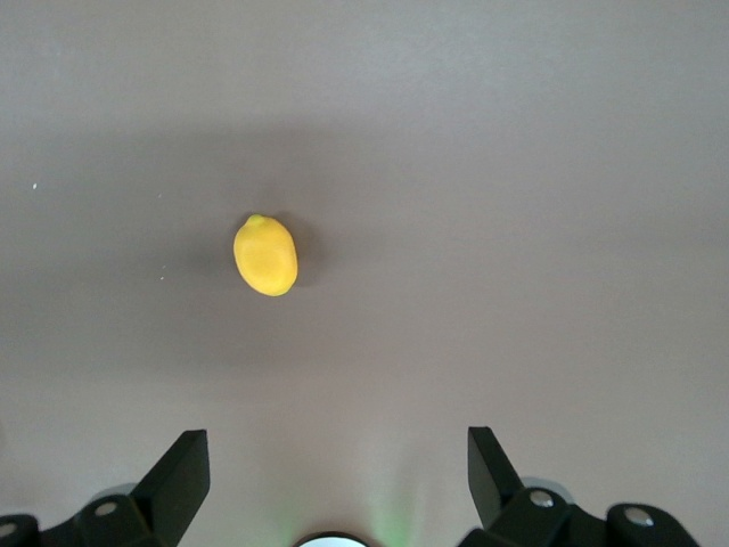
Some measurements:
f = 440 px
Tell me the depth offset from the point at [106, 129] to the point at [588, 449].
about 0.176 m
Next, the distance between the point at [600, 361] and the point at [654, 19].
about 0.391 m
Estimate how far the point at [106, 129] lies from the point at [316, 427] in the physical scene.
about 0.440 m
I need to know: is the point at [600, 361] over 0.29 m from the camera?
yes
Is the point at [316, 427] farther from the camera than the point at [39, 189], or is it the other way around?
the point at [316, 427]
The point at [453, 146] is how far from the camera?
about 0.466 m
